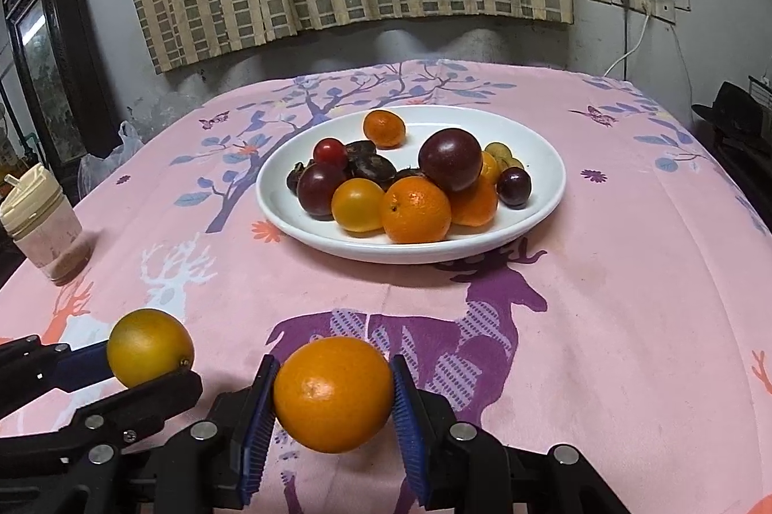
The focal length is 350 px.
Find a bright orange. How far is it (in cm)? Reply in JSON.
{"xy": [333, 392], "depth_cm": 9.4}
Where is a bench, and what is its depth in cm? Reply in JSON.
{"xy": [620, 342], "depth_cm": 14.5}
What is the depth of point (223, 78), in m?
1.136
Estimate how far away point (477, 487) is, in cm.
5.8
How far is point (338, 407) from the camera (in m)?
0.092
